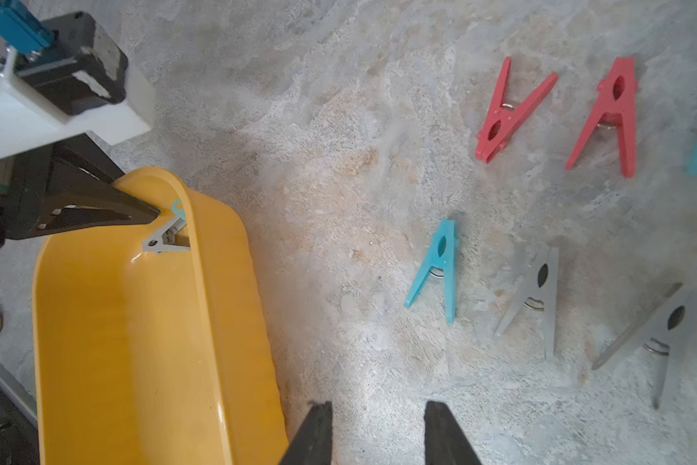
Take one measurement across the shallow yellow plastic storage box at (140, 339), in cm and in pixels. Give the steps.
True span: about 16.9 cm
Endpoints: (34, 345), (266, 332)
Span in the image = sqrt((266 - 34)^2 + (345 - 332)^2) = 232 px
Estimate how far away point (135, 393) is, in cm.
27.6
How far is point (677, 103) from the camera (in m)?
0.166
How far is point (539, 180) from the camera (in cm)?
18.8
